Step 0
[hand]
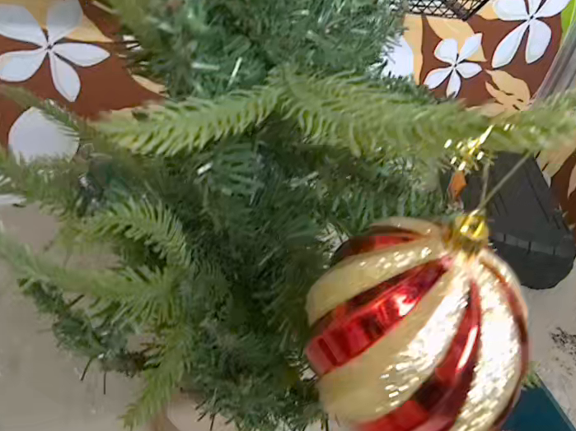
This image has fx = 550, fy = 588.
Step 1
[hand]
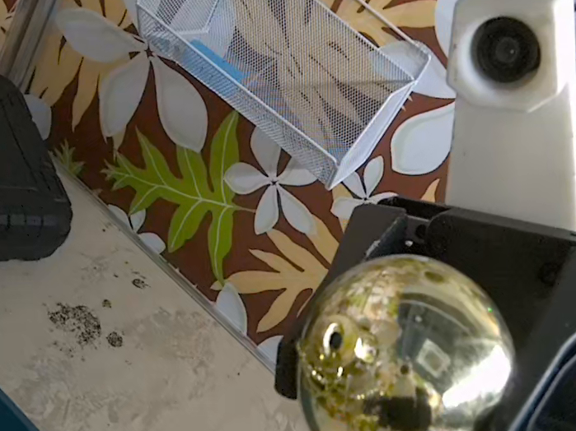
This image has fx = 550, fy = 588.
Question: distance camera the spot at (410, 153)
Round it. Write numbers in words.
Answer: sixty-six centimetres

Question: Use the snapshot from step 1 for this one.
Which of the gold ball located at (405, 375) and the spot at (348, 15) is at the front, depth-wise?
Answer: the gold ball located at (405, 375)

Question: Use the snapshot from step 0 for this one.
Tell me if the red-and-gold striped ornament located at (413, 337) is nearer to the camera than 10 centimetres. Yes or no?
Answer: no

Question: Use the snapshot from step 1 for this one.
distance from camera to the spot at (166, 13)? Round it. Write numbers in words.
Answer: sixty-four centimetres

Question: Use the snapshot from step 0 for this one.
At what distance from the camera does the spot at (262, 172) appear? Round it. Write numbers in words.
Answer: twenty-four centimetres

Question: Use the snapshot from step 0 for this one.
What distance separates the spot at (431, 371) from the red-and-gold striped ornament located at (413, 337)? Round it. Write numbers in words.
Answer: one centimetre

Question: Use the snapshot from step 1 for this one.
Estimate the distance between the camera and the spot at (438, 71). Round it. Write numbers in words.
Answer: sixty-two centimetres

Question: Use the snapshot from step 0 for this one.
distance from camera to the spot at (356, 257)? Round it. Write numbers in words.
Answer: seventeen centimetres

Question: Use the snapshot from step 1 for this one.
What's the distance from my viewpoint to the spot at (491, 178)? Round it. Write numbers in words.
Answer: twenty centimetres

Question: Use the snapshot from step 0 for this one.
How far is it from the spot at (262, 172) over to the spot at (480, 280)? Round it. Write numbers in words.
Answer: eleven centimetres

